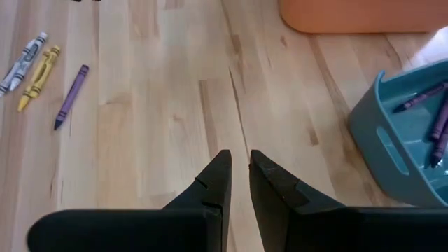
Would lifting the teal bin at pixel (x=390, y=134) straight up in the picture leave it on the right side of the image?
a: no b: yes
b: yes
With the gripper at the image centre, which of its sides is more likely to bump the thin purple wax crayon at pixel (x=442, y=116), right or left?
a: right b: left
a: right
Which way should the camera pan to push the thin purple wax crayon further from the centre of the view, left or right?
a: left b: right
a: left
